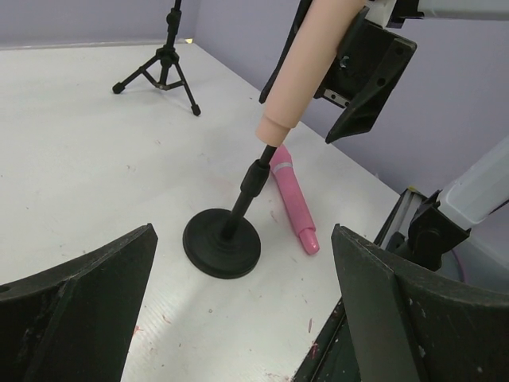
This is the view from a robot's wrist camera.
In the photo, the pink plastic handheld microphone is found to the right of the gripper.
Along the gripper's pointing direction, the pink plastic handheld microphone lies ahead of the fingertips by 31.8 centimeters.
